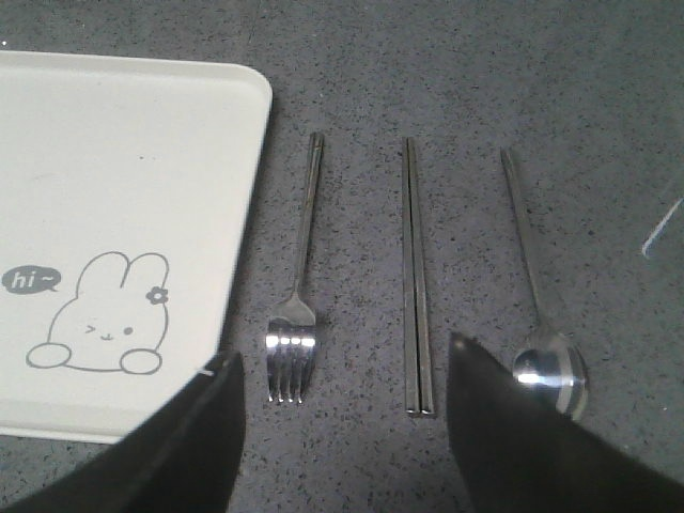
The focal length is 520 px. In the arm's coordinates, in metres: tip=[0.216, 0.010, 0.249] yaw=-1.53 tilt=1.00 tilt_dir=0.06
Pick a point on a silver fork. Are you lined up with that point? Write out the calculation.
Silver fork: pixel (291, 336)
Where the gripper would land if it went straight down: (363, 511)
Gap right in the picture ≈ -0.034 m
Gap up in the picture ≈ 0.080 m
Picture right, in the arm's axes = (cos(yaw), sin(yaw)) = (cos(-1.53), sin(-1.53)) = (0.041, -0.999)
Picture up, in the arm's axes = (-sin(yaw), cos(yaw)) = (0.999, 0.041)
Move = gap right · picture right + gap up · picture up = -0.034 · (0.041, -0.999) + 0.080 · (0.999, 0.041) = (0.079, 0.037) m
Target = tip + move = (0.216, 0.010) + (0.079, 0.037) = (0.295, 0.047) m
Distance to move = √(0.079² + 0.037²) = 0.087 m
Lined up (within 0.02 m)? 0.087 ≥ 0.02, so no
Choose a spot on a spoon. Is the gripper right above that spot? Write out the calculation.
Spoon: pixel (549, 368)
Where the gripper would land if it went straight down: (363, 511)
Gap right in the picture ≈ 0.096 m
Gap up in the picture ≈ 0.064 m
Picture right, in the arm's axes = (cos(yaw), sin(yaw)) = (cos(-1.53), sin(-1.53)) = (0.041, -0.999)
Picture up, in the arm's axes = (-sin(yaw), cos(yaw)) = (0.999, 0.041)
Move = gap right · picture right + gap up · picture up = 0.096 · (0.041, -0.999) + 0.064 · (0.999, 0.041) = (0.068, -0.093) m
Target = tip + move = (0.216, 0.010) + (0.068, -0.093) = (0.284, -0.083) m
Distance to move = √(0.068² + (-0.093)²) = 0.115 m
Lined up (within 0.02 m)? 0.115 ≥ 0.02, so no
